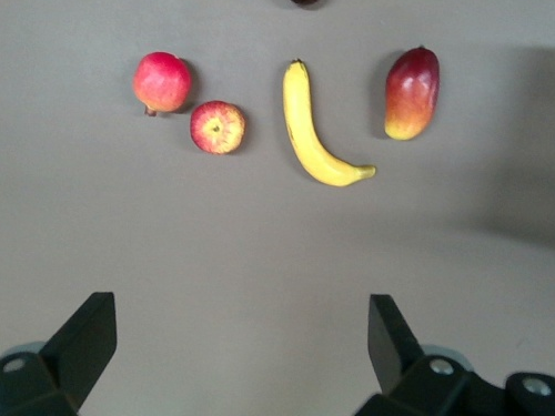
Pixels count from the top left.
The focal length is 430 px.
- Which direction on screen, down or up, brings the elongated fruit located at x=414, y=74 to the banana?
- Down
- Toward the elongated fruit located at x=414, y=74: must the apple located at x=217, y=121 shift left or right in the frame?
- Right
- How must the apple located at x=217, y=121 translate in the camera frame (left/right, up/down, forward/back) to arrive where the banana located at x=328, y=169 is? (in cm)
- Right by 14.7 cm, down by 6.3 cm and forward by 2.5 cm
- With the gripper fingers opening to 10 cm, is the apple narrow enough to fit between them?
- Yep
- Looking at the gripper camera image, is the elongated fruit located at x=414, y=74 narrower than 14 cm?
- Yep
